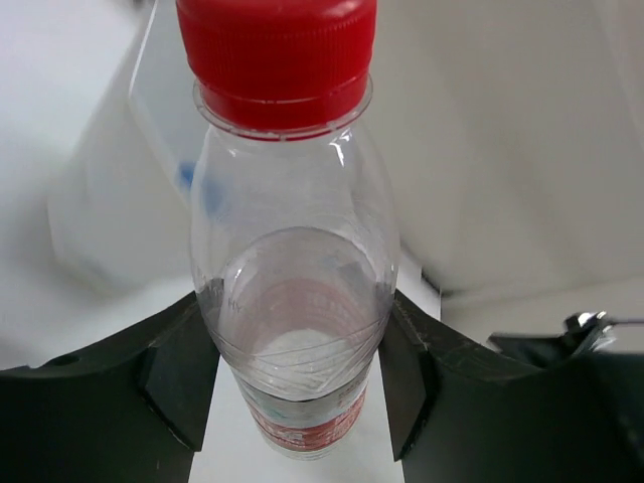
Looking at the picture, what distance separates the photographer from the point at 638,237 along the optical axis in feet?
2.600

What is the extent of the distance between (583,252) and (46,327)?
3.249 feet

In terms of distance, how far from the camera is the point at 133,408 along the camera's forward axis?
74mm

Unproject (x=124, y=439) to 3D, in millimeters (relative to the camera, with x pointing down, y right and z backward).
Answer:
(35, -35, -71)

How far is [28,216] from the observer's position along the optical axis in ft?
1.429

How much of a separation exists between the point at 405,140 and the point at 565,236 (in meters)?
0.421

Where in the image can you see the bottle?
(292,252)

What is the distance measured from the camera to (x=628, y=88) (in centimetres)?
57.2

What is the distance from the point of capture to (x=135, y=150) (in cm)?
26.8

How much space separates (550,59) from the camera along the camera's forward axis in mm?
568

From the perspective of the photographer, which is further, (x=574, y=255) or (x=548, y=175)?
(x=574, y=255)

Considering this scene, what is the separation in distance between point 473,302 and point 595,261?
32.9cm

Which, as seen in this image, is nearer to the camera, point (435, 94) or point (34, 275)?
point (34, 275)

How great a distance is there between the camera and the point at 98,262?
39.2cm

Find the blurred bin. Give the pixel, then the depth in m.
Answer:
(100, 211), 0.326 m

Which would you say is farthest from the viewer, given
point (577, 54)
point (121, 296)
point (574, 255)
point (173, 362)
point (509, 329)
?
point (509, 329)

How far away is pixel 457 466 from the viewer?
7.0 cm

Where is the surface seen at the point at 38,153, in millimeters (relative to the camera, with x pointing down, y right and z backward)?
(-109, -326, -462)

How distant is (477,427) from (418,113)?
2.307ft
